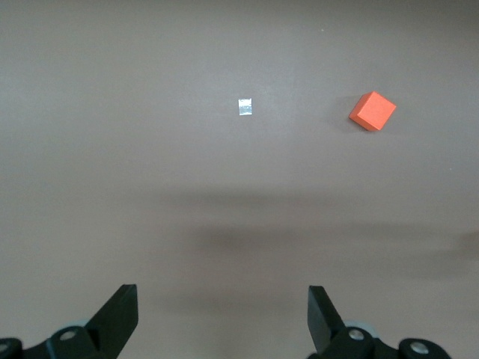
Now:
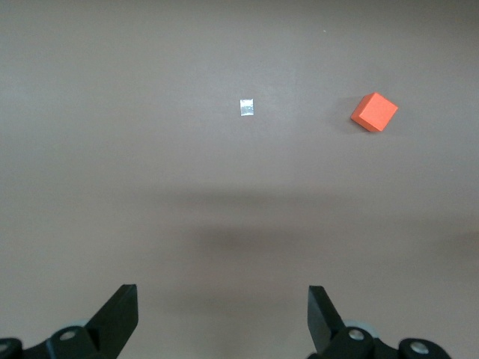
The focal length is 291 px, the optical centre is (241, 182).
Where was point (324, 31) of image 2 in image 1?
[322, 30]
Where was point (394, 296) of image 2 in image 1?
[393, 295]
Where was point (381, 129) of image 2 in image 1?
[379, 127]
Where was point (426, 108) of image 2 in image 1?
[425, 106]
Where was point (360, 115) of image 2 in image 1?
[358, 114]
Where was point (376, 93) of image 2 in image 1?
[374, 92]
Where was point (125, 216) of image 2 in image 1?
[124, 216]
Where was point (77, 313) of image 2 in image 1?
[77, 312]
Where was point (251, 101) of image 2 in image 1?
[249, 100]
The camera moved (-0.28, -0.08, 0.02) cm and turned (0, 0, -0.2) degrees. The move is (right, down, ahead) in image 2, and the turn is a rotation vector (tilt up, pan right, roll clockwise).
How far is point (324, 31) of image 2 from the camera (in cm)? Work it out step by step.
Match in image 1: (322, 30)
Lens distortion: small
With the camera's turn undone = (322, 30) rotated by (0, 0, 0.2) degrees = (323, 30)
Parallax in x = 323 - 324 = -1 px, too small to triangulate
Depth by eye ≈ 52.3 cm
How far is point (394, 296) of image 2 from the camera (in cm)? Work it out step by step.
Match in image 1: (393, 295)
Lens distortion: small
With the camera's turn undone = (393, 295) rotated by (0, 0, 0.2) degrees = (393, 296)
Parallax in x = 393 - 394 = -1 px, too small to triangulate
Depth by eye ≈ 60.0 cm
